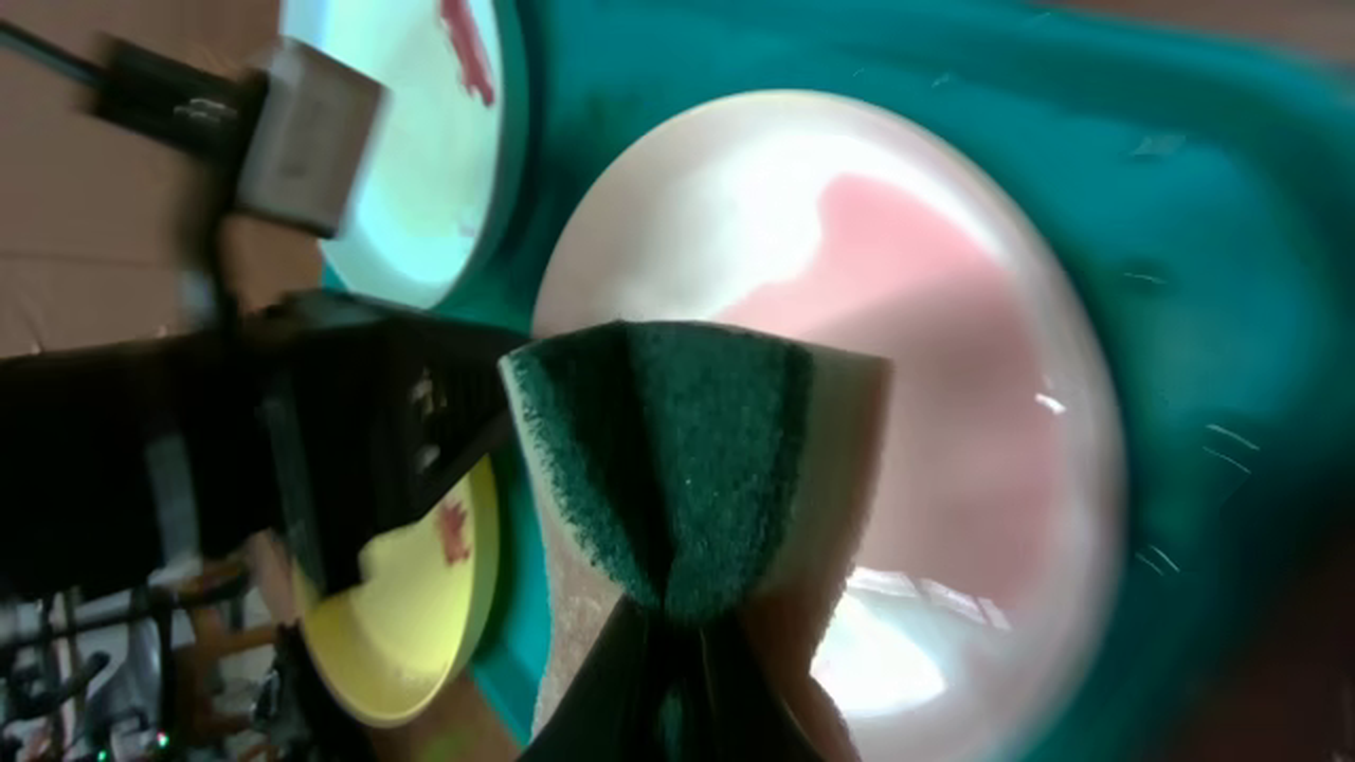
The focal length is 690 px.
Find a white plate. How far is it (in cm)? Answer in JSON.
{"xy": [788, 219], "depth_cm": 18.5}
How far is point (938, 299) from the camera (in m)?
0.16
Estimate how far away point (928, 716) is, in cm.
16.6
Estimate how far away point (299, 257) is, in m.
0.43
